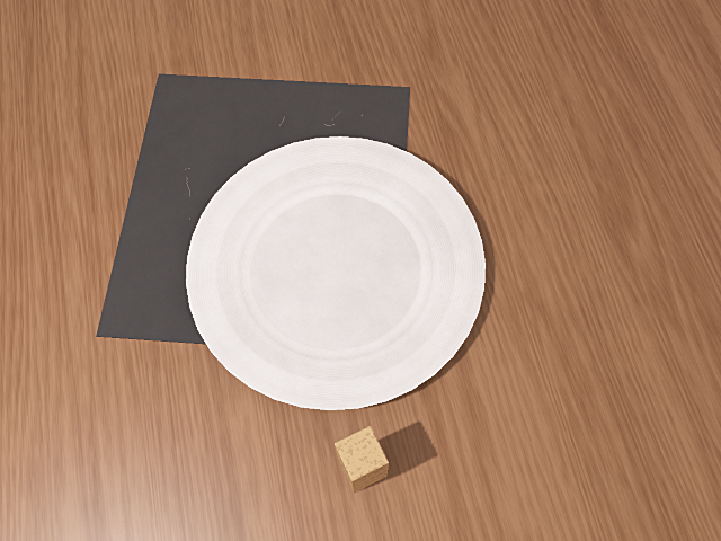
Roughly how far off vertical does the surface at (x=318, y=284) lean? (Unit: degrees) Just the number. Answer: 90
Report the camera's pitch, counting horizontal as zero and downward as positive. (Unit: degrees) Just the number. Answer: 66
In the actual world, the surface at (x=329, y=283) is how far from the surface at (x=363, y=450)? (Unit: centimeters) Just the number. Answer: 16.5
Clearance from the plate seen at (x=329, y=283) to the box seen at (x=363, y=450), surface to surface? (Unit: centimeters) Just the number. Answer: 2.5
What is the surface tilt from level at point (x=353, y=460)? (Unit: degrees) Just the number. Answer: 0
